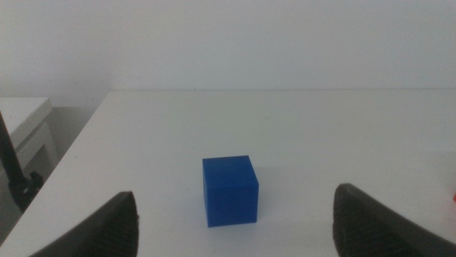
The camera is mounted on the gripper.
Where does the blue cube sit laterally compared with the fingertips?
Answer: Left: 1 mm.
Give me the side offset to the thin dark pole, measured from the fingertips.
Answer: Left: 276 mm.
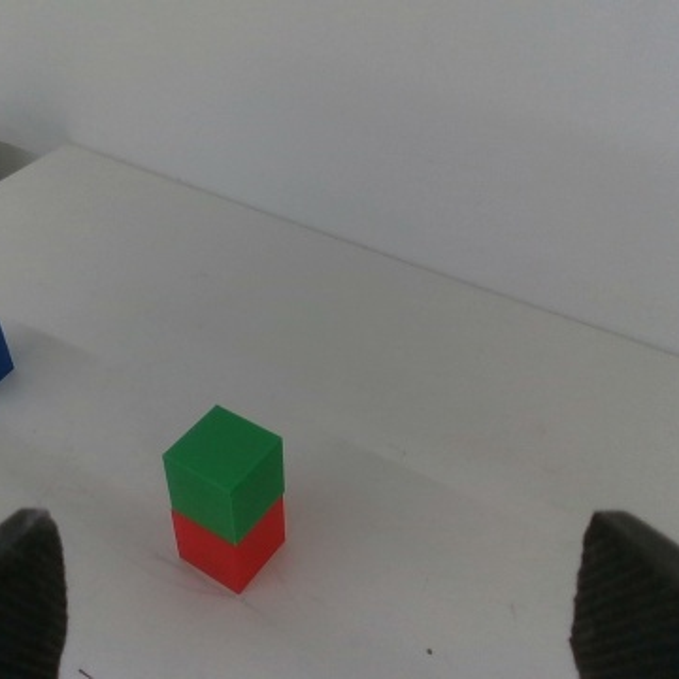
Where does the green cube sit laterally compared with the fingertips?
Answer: Left: 37 mm.
